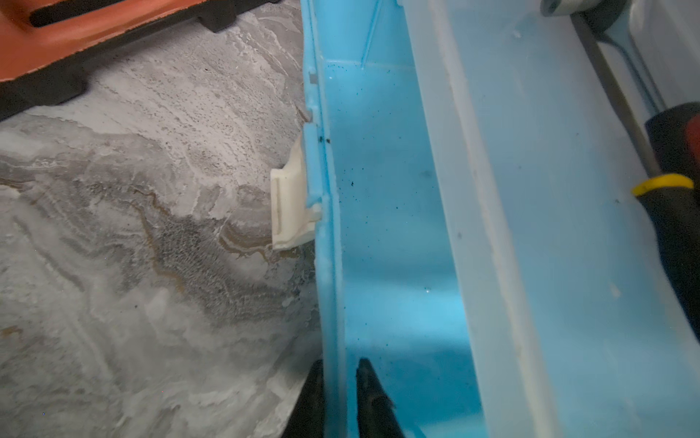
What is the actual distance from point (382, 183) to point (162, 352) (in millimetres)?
163

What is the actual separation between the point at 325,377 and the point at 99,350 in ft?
0.448

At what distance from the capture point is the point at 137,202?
153 millimetres

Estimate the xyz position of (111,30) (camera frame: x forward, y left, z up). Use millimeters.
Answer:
(149, 143, 101)

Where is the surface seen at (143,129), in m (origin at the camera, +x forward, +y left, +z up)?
(0.166, 0.137, 0.049)

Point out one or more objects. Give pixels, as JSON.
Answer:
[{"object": "white latch", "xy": [287, 204]}]

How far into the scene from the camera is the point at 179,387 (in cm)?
13.1

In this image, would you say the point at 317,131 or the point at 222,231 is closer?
the point at 317,131

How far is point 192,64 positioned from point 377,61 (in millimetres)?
143

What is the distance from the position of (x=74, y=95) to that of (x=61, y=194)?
0.063 metres

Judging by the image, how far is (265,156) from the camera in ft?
0.576

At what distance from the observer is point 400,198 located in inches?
6.96

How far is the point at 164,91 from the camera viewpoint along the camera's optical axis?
0.578ft

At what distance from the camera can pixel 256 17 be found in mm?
209

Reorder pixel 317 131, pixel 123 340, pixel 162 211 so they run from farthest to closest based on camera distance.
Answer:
1. pixel 162 211
2. pixel 123 340
3. pixel 317 131

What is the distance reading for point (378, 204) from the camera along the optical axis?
176 millimetres

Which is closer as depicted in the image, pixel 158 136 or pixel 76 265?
pixel 76 265

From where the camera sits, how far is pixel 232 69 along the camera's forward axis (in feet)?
0.622
